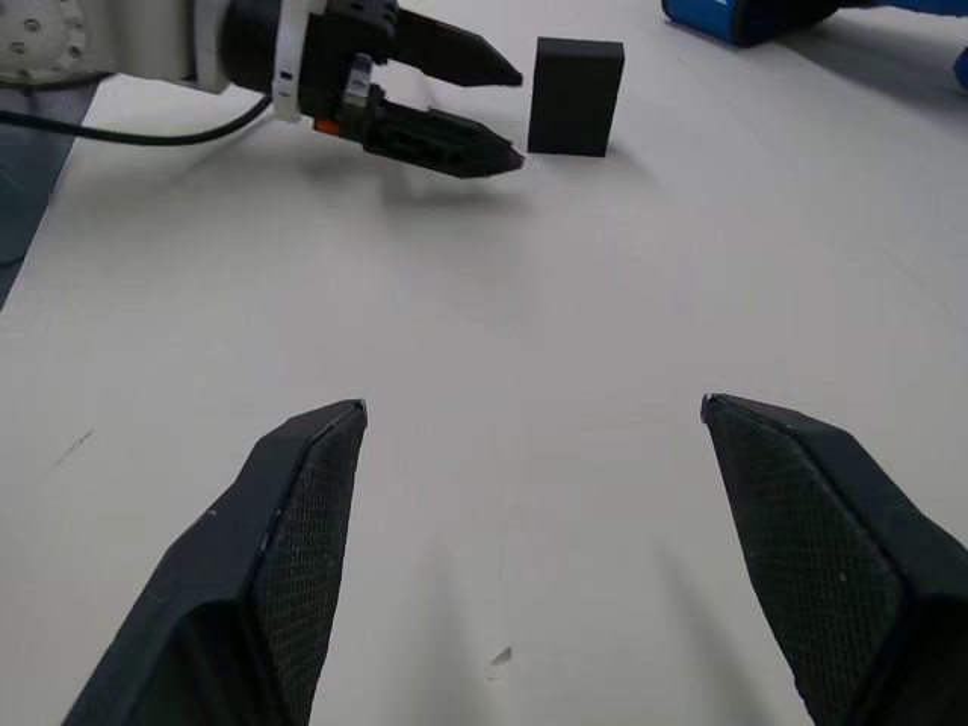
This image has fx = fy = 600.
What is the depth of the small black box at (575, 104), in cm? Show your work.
Actual size ≈ 5.6 cm
Edge pixels: (571, 155), (581, 41)
Size in the image = √((581 - 571)² + (155 - 41)²) = 114 px
Distance from the camera = focal length · actual size / size in the image = 600 · 5.6 / 114 = 29.5 cm
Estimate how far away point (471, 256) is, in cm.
26.2
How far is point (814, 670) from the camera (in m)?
0.071
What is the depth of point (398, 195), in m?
0.290
